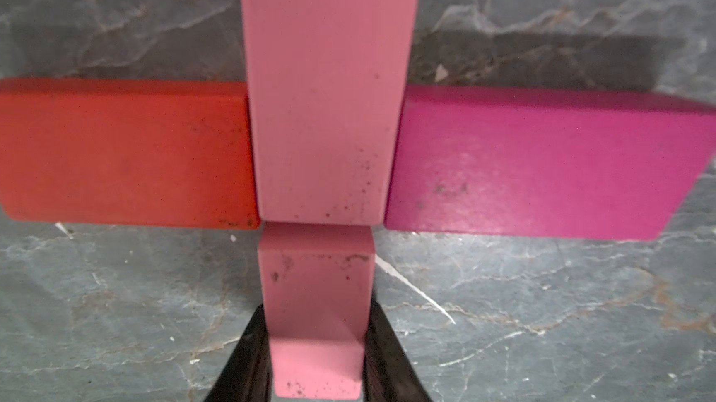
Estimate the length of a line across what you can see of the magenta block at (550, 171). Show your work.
Actual span ≈ 3.0 cm
Endpoints: (548, 236), (554, 90)
Span in the image = sqrt((554 - 548)^2 + (236 - 90)^2) = 146 px
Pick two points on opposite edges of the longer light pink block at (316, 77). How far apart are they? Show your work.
Actual span ≈ 2.8 cm
Endpoints: (247, 77), (406, 77)
Span in the image = 406 - 247 = 159 px
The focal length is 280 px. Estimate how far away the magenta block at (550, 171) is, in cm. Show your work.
Distance = focal length * actual span / span in the image = 280 * 3.0 / 146 = 5.8 cm
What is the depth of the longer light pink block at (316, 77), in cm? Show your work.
Distance = focal length * actual span / span in the image = 280 * 2.8 / 159 = 4.9 cm
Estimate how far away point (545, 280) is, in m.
0.09
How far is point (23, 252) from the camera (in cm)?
9.0
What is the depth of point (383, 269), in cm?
8.7
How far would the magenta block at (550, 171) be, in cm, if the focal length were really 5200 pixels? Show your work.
Distance = focal length * actual span / span in the image = 5200 * 3.0 / 146 = 106.8 cm
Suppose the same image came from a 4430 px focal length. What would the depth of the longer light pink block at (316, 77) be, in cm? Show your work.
Distance = focal length * actual span / span in the image = 4430 * 2.8 / 159 = 78.0 cm
